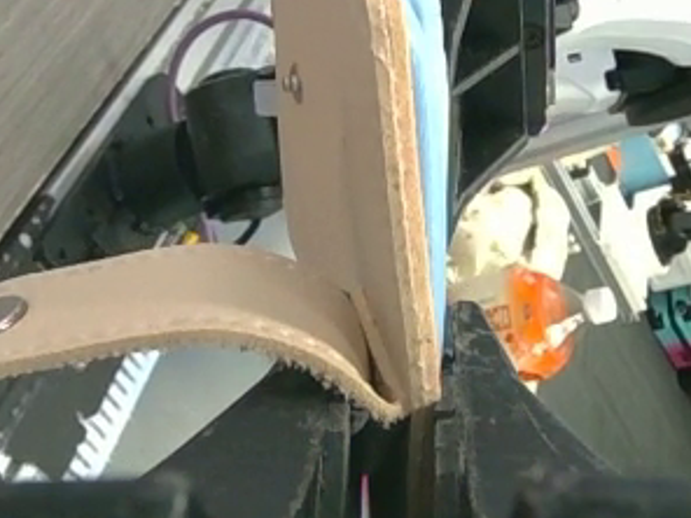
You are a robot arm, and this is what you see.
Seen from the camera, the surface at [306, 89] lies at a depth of 12 centimetres.
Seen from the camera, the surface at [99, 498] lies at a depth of 3 centimetres.
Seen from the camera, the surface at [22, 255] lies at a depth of 60 centimetres.
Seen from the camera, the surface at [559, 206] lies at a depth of 113 centimetres.
